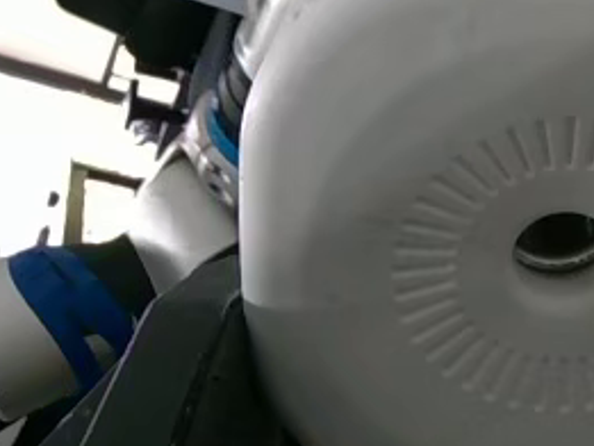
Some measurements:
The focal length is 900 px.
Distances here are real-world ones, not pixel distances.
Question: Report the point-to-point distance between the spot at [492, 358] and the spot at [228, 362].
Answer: 0.023 meters

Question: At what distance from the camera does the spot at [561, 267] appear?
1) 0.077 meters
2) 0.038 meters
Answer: 1) 0.077 meters

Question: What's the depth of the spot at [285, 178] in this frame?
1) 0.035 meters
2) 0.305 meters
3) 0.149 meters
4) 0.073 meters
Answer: 4) 0.073 meters

